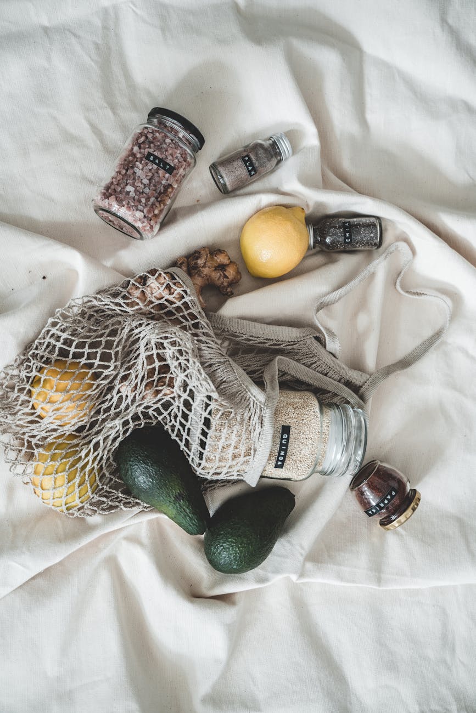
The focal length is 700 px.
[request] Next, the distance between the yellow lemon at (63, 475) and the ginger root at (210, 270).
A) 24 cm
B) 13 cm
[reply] A
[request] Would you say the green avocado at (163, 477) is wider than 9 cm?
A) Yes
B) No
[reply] B
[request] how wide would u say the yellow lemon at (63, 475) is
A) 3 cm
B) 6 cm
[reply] B
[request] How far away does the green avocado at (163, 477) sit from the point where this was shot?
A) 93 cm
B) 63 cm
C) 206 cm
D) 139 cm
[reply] B
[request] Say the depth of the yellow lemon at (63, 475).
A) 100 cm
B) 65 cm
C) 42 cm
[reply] B
